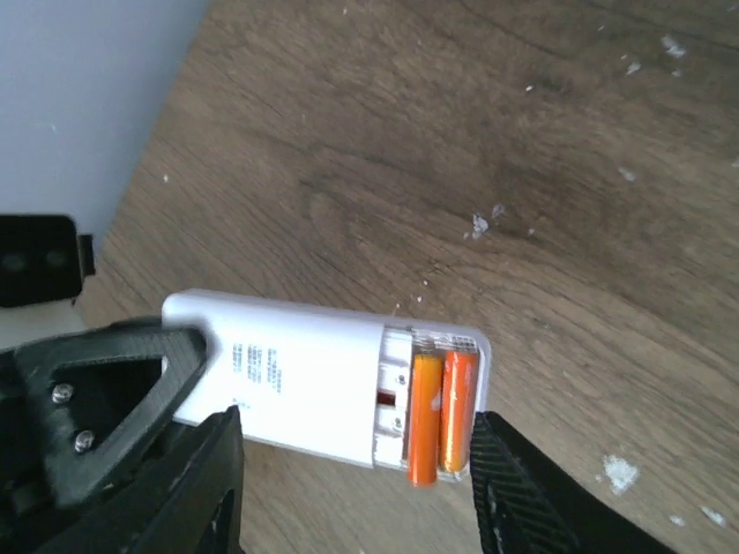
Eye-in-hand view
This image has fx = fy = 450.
### Where does the orange-red battery at (424, 421) sit, left or right, with respect to the gripper?
Right.

### If we only count the gripper's forward direction, how far is the orange-red battery at (424, 421) from the fingertips?
0.046m.

